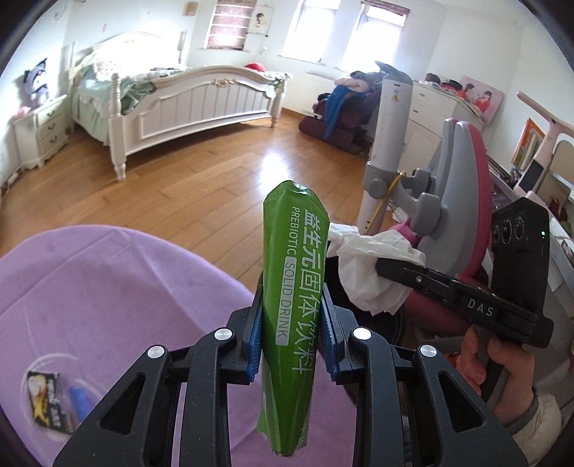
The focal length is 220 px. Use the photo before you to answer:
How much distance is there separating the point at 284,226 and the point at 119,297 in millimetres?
176

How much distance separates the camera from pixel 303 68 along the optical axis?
2.60 metres

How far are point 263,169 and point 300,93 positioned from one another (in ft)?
7.03

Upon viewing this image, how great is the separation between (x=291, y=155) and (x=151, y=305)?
1917mm

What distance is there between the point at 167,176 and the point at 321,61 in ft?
9.29

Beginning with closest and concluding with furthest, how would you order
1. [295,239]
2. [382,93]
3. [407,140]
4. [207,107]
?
1. [295,239]
2. [382,93]
3. [207,107]
4. [407,140]

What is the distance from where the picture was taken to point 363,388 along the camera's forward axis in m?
0.06

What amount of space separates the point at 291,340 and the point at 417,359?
0.173 feet

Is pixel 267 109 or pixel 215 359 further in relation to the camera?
pixel 267 109

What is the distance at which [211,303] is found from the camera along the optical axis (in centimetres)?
18.8

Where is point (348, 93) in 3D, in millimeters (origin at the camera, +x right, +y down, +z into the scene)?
(660, -1588, 1968)

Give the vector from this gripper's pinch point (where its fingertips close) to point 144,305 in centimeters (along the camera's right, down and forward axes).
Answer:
(-13.2, 2.6, 3.5)

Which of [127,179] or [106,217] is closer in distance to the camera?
[106,217]

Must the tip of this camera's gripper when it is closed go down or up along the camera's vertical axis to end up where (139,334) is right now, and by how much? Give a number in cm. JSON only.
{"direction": "down", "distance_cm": 4.7}

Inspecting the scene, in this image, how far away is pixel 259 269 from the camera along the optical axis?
92.0 cm

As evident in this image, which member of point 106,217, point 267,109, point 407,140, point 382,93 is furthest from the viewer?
point 267,109

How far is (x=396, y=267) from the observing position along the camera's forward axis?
0.16m

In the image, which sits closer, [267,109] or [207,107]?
[207,107]

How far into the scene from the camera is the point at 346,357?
0.231ft

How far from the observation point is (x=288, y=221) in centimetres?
12.0

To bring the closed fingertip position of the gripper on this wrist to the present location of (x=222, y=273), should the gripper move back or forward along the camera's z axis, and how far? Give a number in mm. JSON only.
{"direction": "forward", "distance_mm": 88}

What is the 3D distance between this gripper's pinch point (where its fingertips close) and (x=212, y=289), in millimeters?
100

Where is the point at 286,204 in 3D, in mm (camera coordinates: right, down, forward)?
(-1, -20, 125)

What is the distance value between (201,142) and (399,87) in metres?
1.76

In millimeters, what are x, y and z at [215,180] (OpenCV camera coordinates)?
(-465, -378, 1330)

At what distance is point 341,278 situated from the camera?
0.18m

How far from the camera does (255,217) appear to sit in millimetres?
1161
